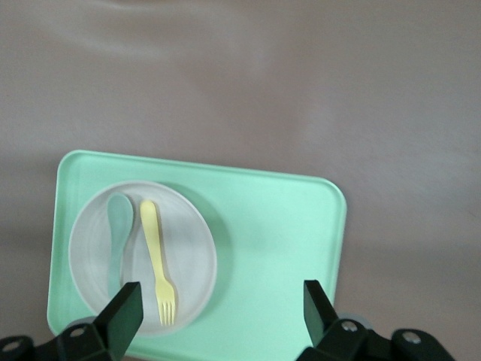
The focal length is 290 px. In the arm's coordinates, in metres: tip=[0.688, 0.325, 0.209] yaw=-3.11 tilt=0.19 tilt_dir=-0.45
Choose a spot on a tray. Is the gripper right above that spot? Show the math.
Tray: pixel (276, 223)
Going straight down, the gripper lands at: (259, 224)
Error right in the picture ≈ 0.022 m
Error up in the picture ≈ 0.001 m
Picture right, in the arm's axes = (cos(yaw), sin(yaw)) = (cos(-3.11), sin(-3.11)) = (-1.000, -0.032)
Picture up, in the arm's axes = (-sin(yaw), cos(yaw)) = (0.032, -1.000)
Move = error right × picture right + error up × picture up = 0.022 × (-1.000, -0.032) + 0.001 × (0.032, -1.000) = (-0.022, -0.002) m
Goal = tip + move = (0.688, 0.325) + (-0.022, -0.002) = (0.666, 0.323) m
Length of the move = √((-0.022)² + (-0.002)²) = 0.022 m
Lined up (within 0.02 m)? 0.022 ≥ 0.02, so no
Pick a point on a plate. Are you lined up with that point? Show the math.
Plate: pixel (189, 248)
Going straight down, the gripper lands at: (259, 224)
Error right in the picture ≈ -0.090 m
Error up in the picture ≈ -0.032 m
Picture right, in the arm's axes = (cos(yaw), sin(yaw)) = (cos(-3.11), sin(-3.11)) = (-1.000, -0.032)
Picture up, in the arm's axes = (-sin(yaw), cos(yaw)) = (0.032, -1.000)
Move = error right × picture right + error up × picture up = -0.090 × (-1.000, -0.032) + (-0.032) × (0.032, -1.000) = (0.089, 0.035) m
Goal = tip + move = (0.688, 0.325) + (0.089, 0.035) = (0.777, 0.360) m
Length of the move = √(0.089² + 0.035²) = 0.096 m
Lined up (within 0.02 m)? 0.096 ≥ 0.02, so no
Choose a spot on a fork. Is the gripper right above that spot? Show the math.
Fork: pixel (149, 214)
Going straight down, the gripper lands at: (259, 224)
Error right in the picture ≈ -0.142 m
Error up in the picture ≈ 0.011 m
Picture right, in the arm's axes = (cos(yaw), sin(yaw)) = (cos(-3.11), sin(-3.11)) = (-1.000, -0.032)
Picture up, in the arm's axes = (-sin(yaw), cos(yaw)) = (0.032, -1.000)
Move = error right × picture right + error up × picture up = -0.142 × (-1.000, -0.032) + 0.011 × (0.032, -1.000) = (0.142, -0.006) m
Goal = tip + move = (0.688, 0.325) + (0.142, -0.006) = (0.830, 0.319) m
Length of the move = √(0.142² + (-0.006)²) = 0.142 m
Lined up (within 0.02 m)? 0.142 ≥ 0.02, so no
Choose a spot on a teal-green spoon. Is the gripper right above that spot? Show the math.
Teal-green spoon: pixel (119, 204)
Going straight down, the gripper lands at: (259, 224)
Error right in the picture ≈ -0.182 m
Error up in the picture ≈ 0.025 m
Picture right, in the arm's axes = (cos(yaw), sin(yaw)) = (cos(-3.11), sin(-3.11)) = (-1.000, -0.032)
Picture up, in the arm's axes = (-sin(yaw), cos(yaw)) = (0.032, -1.000)
Move = error right × picture right + error up × picture up = -0.182 × (-1.000, -0.032) + 0.025 × (0.032, -1.000) = (0.183, -0.019) m
Goal = tip + move = (0.688, 0.325) + (0.183, -0.019) = (0.871, 0.306) m
Length of the move = √(0.183² + (-0.019)²) = 0.184 m
Lined up (within 0.02 m)? 0.184 ≥ 0.02, so no
